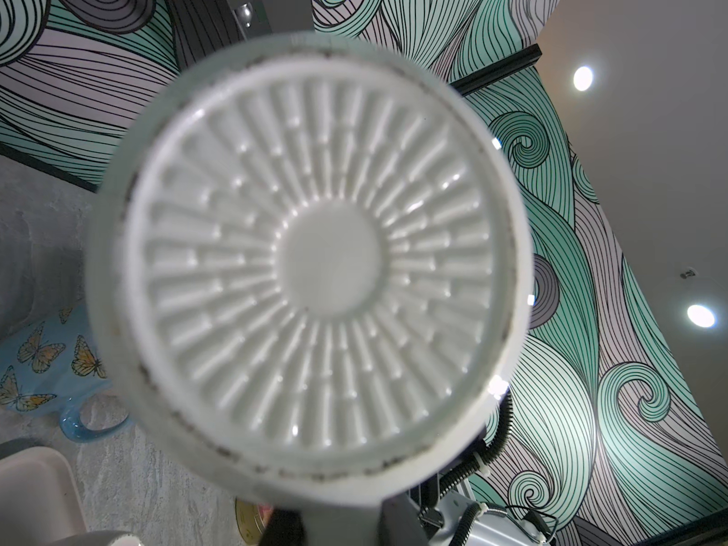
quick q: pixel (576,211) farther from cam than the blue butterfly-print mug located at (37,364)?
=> Yes
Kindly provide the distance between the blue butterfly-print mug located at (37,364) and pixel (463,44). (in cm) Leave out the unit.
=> 81.6
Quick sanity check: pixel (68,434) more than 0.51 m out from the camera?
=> No
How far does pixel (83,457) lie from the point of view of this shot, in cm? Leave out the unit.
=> 30.4
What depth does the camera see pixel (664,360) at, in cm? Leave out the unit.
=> 73.5
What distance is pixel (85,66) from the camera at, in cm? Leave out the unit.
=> 35.6
